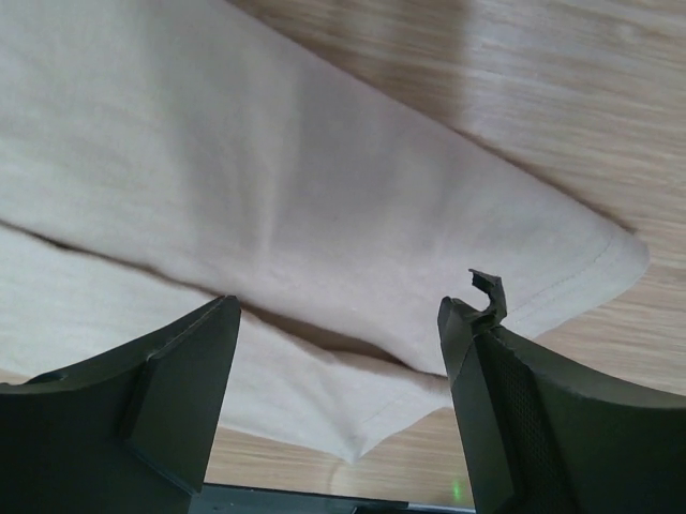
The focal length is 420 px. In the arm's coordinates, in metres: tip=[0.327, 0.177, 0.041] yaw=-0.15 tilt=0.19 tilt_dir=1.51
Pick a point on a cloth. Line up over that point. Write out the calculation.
Cloth: at (179, 144)
Where the gripper would land: (339, 254)
Gap right in the image: about -0.053 m
Gap up in the image: about 0.049 m
Image right, in the arm's axes = (cos(yaw), sin(yaw)) = (cos(-0.15), sin(-0.15)) = (0.989, -0.149)
Image up, in the arm's axes = (-sin(yaw), cos(yaw)) = (0.149, 0.989)
Move = gap right * image right + gap up * image up = -0.053 * (0.989, -0.149) + 0.049 * (0.149, 0.989) = (-0.045, 0.056) m
New position = tip + move = (0.327, 0.177) + (-0.045, 0.056) = (0.282, 0.233) m
Distance to move = sqrt((-0.045)^2 + 0.056^2) = 0.072 m
Lined up before moving (within 0.02 m)? 0.072 >= 0.02, so no
